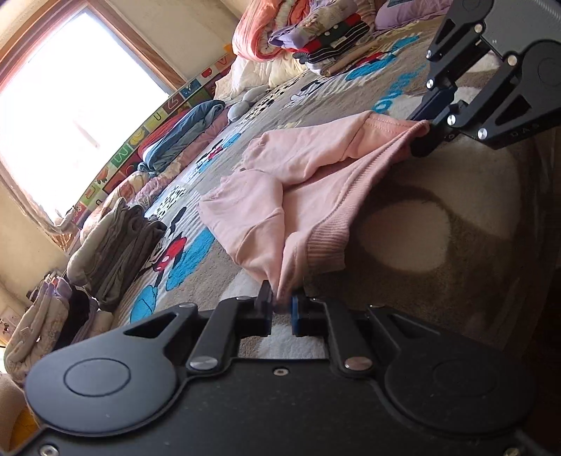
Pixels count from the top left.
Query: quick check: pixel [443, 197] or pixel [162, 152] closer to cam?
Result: pixel [443, 197]
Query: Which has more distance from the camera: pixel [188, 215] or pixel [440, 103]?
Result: pixel [188, 215]
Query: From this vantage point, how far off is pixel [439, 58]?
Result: 139 mm
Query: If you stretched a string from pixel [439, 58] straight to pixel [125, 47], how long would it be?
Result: 2212 mm
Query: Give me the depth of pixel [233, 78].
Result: 1439 mm
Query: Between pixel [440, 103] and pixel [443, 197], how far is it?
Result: 70 mm
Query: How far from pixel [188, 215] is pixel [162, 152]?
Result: 966 mm
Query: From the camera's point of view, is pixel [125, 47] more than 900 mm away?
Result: yes
